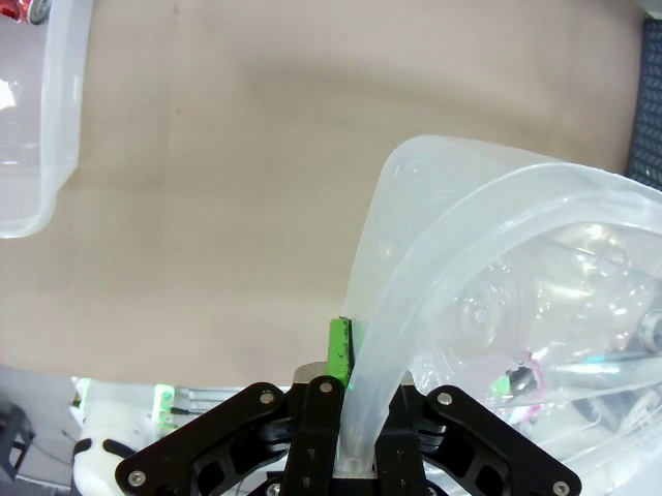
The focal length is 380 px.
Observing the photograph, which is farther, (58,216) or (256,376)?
(256,376)

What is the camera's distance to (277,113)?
0.308m

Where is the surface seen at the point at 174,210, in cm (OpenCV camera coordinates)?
(-14.8, -4.1, 33.2)

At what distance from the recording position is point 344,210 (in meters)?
0.365

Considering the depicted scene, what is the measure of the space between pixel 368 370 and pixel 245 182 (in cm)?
27.0

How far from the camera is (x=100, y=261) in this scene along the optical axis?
13.40 inches

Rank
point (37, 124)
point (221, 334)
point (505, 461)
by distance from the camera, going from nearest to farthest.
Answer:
point (505, 461)
point (37, 124)
point (221, 334)

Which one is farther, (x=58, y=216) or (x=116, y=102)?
(x=58, y=216)

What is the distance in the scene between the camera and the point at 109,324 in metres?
0.378

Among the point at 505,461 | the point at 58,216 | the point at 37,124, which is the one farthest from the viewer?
the point at 58,216

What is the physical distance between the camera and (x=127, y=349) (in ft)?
1.307

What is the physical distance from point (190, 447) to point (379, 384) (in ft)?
0.170

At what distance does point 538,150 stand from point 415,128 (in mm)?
159

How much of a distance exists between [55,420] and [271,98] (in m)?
2.269

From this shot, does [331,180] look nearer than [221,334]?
Yes

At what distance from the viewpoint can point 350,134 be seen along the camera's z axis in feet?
1.081

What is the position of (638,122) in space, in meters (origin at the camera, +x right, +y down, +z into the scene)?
(0.421, -0.179, 0.365)

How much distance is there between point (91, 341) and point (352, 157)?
0.370 metres

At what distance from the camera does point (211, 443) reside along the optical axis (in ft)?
0.273

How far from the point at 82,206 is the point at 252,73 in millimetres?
207

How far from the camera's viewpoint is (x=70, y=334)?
1.224 feet

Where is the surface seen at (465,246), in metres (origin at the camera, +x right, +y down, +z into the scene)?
(0.032, -0.002, 0.085)

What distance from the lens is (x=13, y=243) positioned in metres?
0.306
